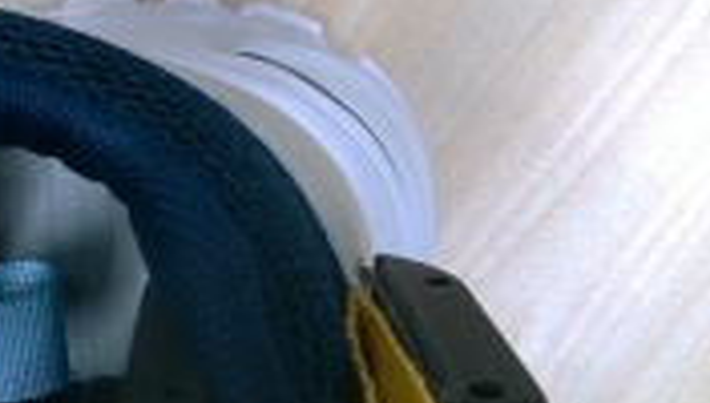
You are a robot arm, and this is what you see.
For the point at (494, 255) versus the padded heel collar near (248, 292), closer to the camera is the padded heel collar near (248, 292).
For the point at (707, 263) versus the point at (240, 320), closer to the camera is the point at (240, 320).
For the point at (308, 82) versus the point at (320, 320), closer to the camera is the point at (320, 320).
